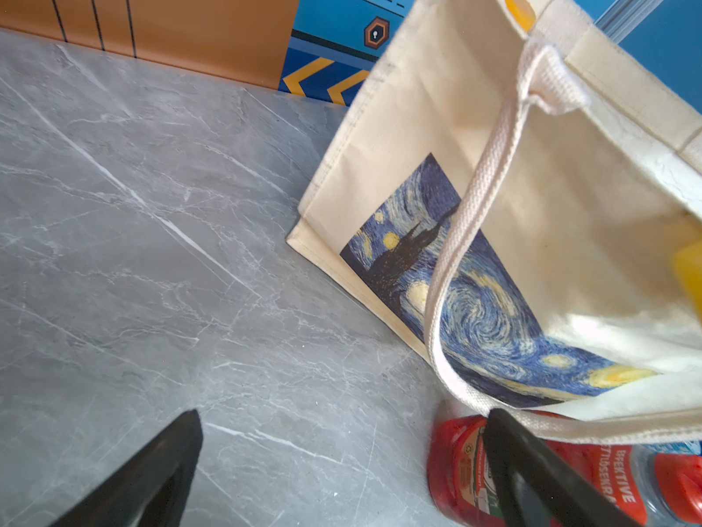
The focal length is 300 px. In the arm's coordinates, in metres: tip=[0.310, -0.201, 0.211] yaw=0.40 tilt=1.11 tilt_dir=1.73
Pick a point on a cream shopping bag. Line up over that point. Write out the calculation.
Cream shopping bag: at (435, 136)
Where the gripper would land: (245, 451)
Gap right in the image ≈ 0.060 m
Gap up in the image ≈ 0.156 m
Image right, in the arm's axes = (cos(yaw), sin(yaw)) = (cos(0.40), sin(0.40)) = (0.921, 0.389)
Image up, in the arm's axes = (-sin(yaw), cos(yaw)) = (-0.389, 0.921)
Move = gap right * image right + gap up * image up = 0.060 * (0.921, 0.389) + 0.156 * (-0.389, 0.921) = (-0.005, 0.167) m
Goal = tip + move = (0.310, -0.201) + (-0.005, 0.167) = (0.305, -0.034) m
Distance to move = sqrt((-0.005)^2 + 0.167^2) = 0.167 m
Lined up before moving (within 0.02 m)? 0.167 >= 0.02, so no
